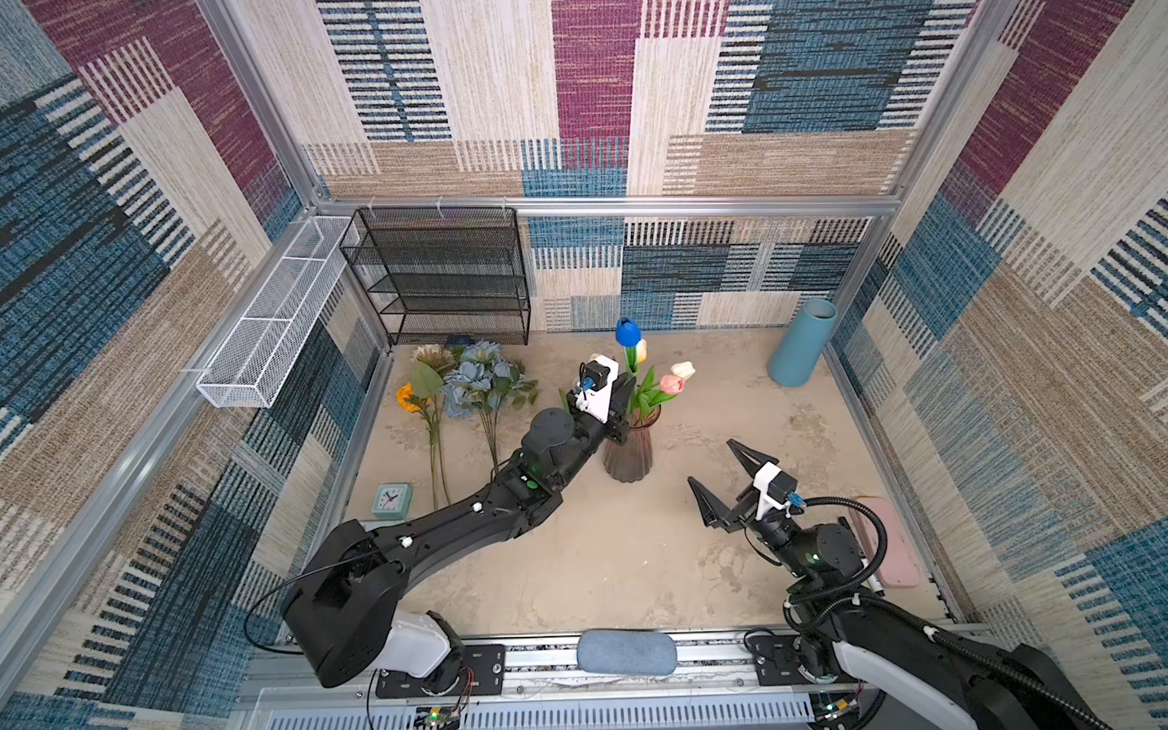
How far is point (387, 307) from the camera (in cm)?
106.9
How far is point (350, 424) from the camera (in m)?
1.092
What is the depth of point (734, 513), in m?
0.664
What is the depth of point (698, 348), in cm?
121.7
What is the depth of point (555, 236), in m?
1.058
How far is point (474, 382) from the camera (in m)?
0.996
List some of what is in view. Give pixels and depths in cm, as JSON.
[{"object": "teal cylindrical vase", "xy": [799, 356], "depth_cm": 105.8}, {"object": "white tulip", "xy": [683, 369], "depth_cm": 83.9}, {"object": "black wire shelf rack", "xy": [425, 271], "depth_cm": 112.3}, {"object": "blue hydrangea flower bunch", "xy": [480, 378], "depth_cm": 100.5}]
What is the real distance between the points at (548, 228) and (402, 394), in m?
0.504
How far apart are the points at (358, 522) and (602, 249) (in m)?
0.813
